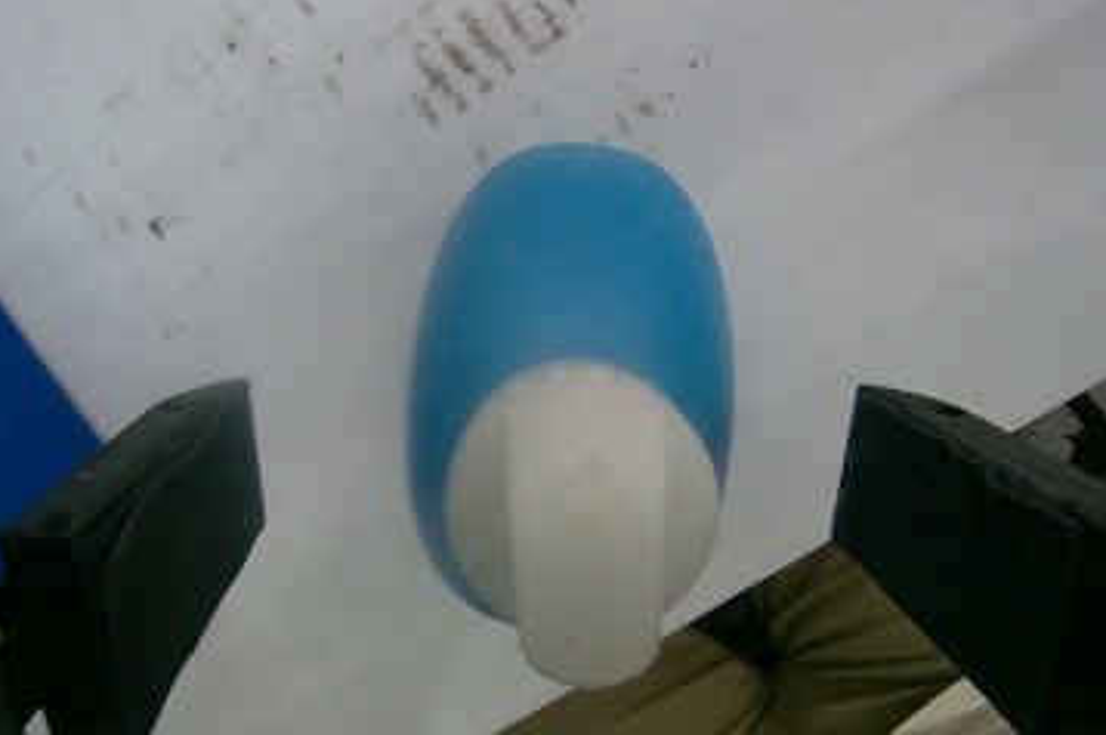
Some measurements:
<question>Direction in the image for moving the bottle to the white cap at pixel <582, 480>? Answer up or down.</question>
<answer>down</answer>
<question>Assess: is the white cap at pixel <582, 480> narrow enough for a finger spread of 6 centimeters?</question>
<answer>Yes</answer>
